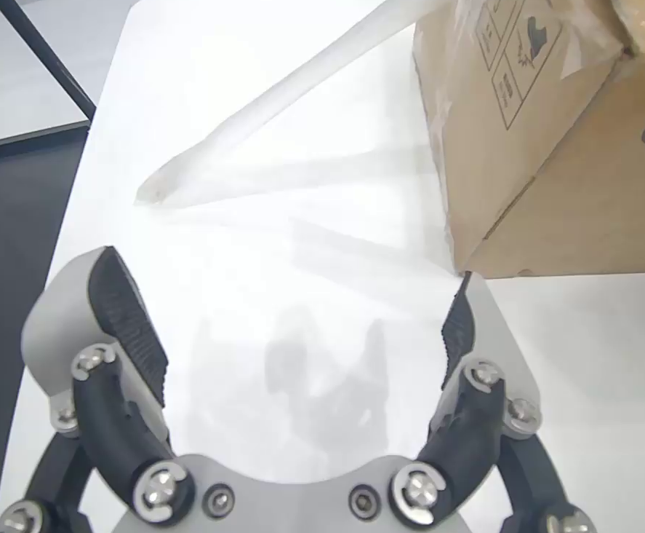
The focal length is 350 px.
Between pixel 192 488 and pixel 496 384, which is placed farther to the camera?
pixel 496 384

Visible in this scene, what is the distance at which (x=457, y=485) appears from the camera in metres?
0.065

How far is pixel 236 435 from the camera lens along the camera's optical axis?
8.05 inches

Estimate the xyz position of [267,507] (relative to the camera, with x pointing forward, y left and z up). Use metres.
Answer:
(0.057, 0.009, -0.040)

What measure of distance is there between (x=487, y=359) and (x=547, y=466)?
2.6 centimetres

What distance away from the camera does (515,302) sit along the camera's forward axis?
0.226 meters

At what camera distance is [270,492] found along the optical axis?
0.194 ft

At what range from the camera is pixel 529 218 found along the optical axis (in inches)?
6.63

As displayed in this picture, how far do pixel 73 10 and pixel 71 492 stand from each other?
2.333m

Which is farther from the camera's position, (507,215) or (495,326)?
(507,215)

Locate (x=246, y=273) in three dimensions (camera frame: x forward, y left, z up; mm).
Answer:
(247, 54, -5)

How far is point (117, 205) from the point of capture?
278 millimetres

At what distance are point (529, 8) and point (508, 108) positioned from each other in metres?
0.038

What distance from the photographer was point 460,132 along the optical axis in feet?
0.705

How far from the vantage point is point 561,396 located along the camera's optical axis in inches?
8.04

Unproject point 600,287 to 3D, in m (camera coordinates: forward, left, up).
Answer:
(0.227, -0.175, -0.013)

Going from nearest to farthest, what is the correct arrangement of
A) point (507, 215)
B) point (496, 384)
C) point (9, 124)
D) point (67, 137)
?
1. point (496, 384)
2. point (507, 215)
3. point (67, 137)
4. point (9, 124)

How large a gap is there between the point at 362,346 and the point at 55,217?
0.576 meters

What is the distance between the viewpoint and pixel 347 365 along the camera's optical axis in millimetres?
218

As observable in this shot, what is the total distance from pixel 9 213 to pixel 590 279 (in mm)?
784

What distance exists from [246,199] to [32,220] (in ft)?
1.638

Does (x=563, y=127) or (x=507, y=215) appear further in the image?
(x=507, y=215)

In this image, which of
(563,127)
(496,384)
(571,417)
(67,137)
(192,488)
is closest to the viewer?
(192,488)
